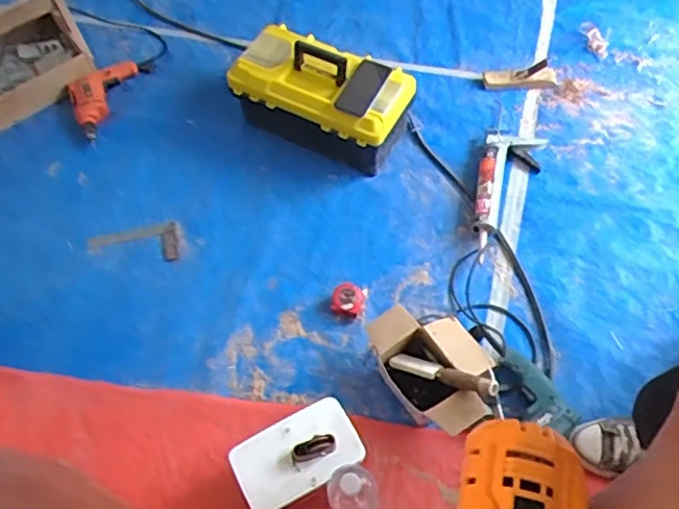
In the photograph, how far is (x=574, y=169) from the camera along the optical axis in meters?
1.490

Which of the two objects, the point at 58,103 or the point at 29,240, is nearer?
the point at 29,240

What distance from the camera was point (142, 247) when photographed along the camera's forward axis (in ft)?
4.709

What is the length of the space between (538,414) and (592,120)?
0.747 meters

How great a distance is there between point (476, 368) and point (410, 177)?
49.1cm

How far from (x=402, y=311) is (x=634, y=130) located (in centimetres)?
74.7

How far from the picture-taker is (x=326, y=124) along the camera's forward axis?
1.371 meters

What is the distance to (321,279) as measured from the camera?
1.404 meters

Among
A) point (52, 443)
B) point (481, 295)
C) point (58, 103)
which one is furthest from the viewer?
point (58, 103)

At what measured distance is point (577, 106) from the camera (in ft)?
5.165

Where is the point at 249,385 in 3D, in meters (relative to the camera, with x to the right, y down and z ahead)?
(-0.175, 0.256, 1.277)

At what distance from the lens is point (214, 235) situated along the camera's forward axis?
1.440 meters

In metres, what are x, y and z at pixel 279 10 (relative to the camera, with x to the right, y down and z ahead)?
(-0.164, -0.661, 1.774)

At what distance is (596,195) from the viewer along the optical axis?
146.1 cm

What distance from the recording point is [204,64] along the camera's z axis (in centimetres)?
165.7

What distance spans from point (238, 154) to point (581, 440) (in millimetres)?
936

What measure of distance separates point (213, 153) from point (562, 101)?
84.4cm

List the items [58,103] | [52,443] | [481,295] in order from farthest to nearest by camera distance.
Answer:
[58,103] → [481,295] → [52,443]

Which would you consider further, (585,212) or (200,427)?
(585,212)

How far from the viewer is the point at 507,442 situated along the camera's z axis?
0.290 metres

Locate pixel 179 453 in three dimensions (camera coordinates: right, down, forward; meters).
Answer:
(-0.296, 0.369, 1.214)

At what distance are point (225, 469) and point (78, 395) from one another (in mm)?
321

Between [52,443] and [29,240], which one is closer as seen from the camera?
[52,443]
